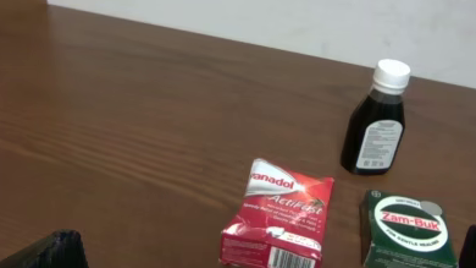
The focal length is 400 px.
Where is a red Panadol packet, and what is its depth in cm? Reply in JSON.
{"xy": [274, 233], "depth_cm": 26.7}
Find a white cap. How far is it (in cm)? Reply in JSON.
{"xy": [392, 70], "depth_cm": 33.5}
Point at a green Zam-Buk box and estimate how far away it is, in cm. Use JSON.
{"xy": [405, 241], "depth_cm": 28.6}
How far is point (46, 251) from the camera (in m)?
0.079
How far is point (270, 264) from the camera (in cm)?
27.5
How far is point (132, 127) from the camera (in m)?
0.417
